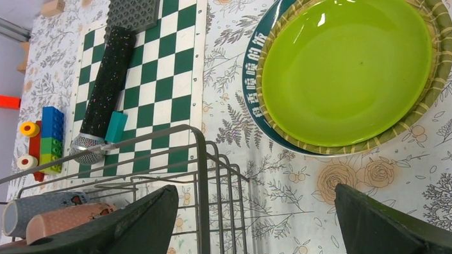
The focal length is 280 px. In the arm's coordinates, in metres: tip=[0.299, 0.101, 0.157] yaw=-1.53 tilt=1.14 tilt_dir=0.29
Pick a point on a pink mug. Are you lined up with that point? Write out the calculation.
Pink mug: at (51, 222)
Where the gripper would land if lowered vertically: (329, 201)
Offset right in the image ≈ -0.295 m
Offset up in the image ≈ -0.021 m
Image right, in the arm's axes = (cos(yaw), sin(yaw)) = (cos(-1.53), sin(-1.53)) = (0.041, -0.999)
Image up, in the arm's axes = (-sin(yaw), cos(yaw)) = (0.999, 0.041)
Move = offset right × image right + offset up × image up = -0.295 × (0.041, -0.999) + (-0.021) × (0.999, 0.041) = (-0.033, 0.294) m
New position = tip + move = (0.299, 0.101) + (-0.033, 0.294) = (0.266, 0.395) m
Length of the move = √((-0.033)² + 0.294²) = 0.296 m
Lined up (within 0.02 m)? 0.296 ≥ 0.02, so no
